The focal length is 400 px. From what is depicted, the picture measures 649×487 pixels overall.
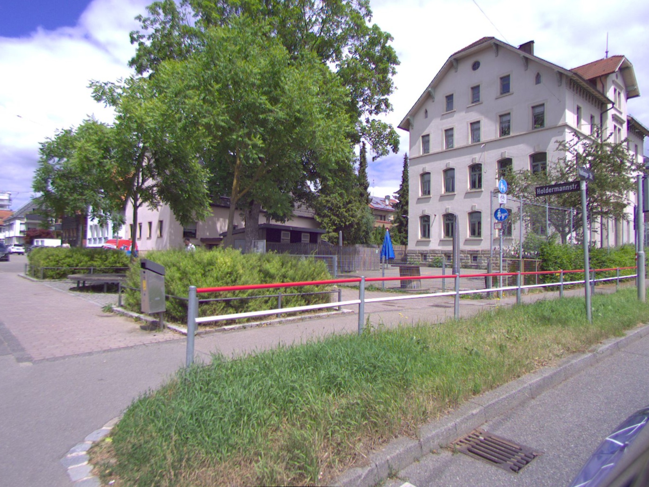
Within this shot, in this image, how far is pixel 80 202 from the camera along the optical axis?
15571 mm

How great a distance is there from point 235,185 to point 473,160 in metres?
29.0

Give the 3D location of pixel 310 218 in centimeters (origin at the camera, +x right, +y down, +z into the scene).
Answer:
(-143, -233, 3915)

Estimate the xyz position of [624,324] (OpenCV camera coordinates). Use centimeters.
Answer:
(530, 138, 756)

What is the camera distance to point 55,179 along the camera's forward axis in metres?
15.0

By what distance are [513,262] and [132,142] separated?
14382 millimetres

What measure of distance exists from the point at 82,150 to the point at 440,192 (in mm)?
30590

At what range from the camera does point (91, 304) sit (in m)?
9.29

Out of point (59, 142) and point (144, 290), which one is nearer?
point (144, 290)

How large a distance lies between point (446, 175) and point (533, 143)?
24.0 feet

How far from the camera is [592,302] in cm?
902

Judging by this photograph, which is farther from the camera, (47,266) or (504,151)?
(504,151)

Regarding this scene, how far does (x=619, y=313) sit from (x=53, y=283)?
16.5 metres

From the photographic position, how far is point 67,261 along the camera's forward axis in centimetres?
1536

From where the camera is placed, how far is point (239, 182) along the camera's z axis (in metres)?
9.11

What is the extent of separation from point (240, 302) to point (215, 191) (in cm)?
1466

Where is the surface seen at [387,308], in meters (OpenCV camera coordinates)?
(1.52, 1.52, 9.98)

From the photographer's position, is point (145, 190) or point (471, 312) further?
point (145, 190)

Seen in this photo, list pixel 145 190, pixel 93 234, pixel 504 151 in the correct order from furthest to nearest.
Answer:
pixel 93 234 > pixel 504 151 > pixel 145 190

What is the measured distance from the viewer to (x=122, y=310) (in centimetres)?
808

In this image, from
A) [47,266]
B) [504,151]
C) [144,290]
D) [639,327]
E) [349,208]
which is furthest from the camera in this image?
[349,208]

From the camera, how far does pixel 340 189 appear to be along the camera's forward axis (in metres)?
20.2

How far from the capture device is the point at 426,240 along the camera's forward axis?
36.9 meters
